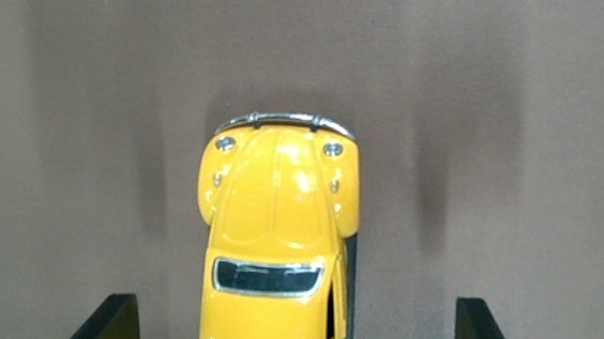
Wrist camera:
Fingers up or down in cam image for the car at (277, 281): up
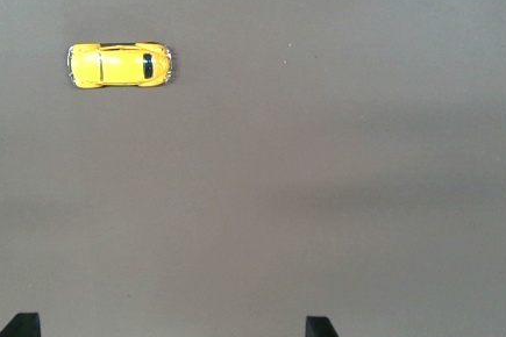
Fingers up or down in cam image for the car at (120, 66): up
